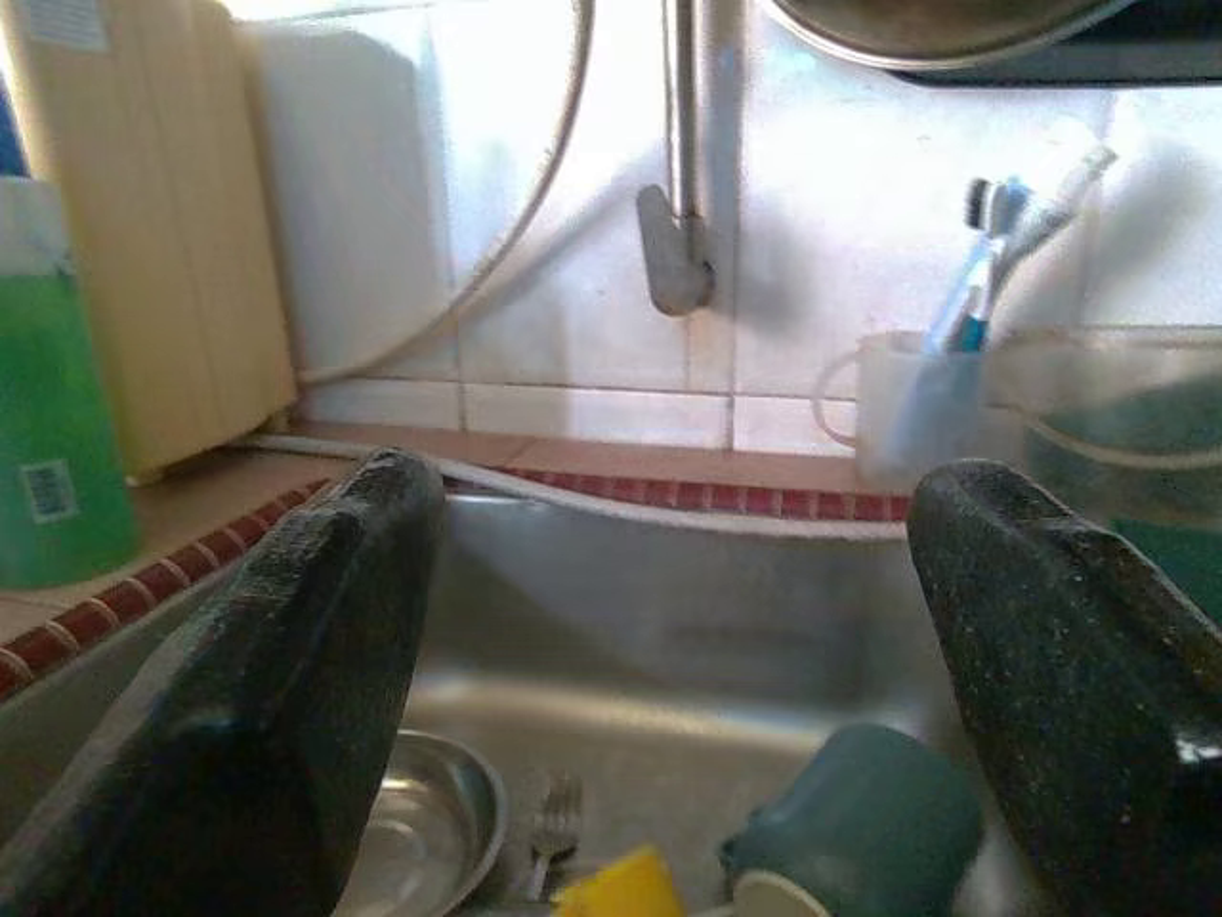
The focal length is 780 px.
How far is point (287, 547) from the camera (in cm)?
7.2
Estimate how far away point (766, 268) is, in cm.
46.0
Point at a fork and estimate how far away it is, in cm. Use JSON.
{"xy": [552, 822], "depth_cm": 40.4}
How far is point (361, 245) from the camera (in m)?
0.524
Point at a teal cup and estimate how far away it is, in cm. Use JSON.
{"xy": [860, 841], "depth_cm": 30.9}
